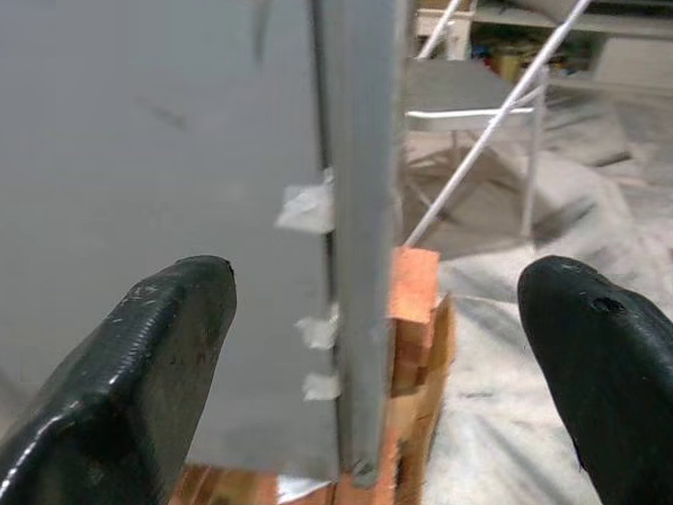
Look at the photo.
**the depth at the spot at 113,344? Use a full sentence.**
The spot at 113,344 sits 64 millimeters from the camera.

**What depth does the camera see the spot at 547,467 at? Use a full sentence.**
The scene depth at the spot at 547,467 is 827 millimeters.

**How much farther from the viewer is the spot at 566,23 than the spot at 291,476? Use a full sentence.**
The additional distance from the camera to the spot at 566,23, beyond the spot at 291,476, is 315 millimeters.

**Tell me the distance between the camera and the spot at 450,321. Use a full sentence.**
The camera is separated from the spot at 450,321 by 1046 millimeters.

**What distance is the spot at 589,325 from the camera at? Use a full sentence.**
The spot at 589,325 has a depth from the camera of 75 millimeters.

